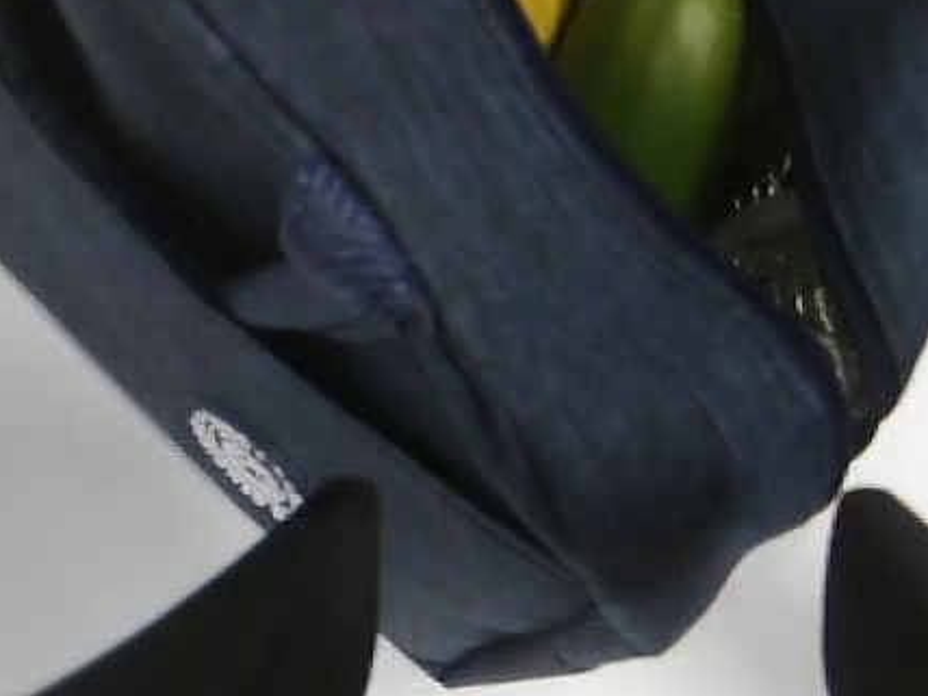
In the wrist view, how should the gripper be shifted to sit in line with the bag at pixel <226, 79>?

Shift 4.3 centimeters left and 5.1 centimeters up.

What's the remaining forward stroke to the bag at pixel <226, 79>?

2.0 centimeters forward.

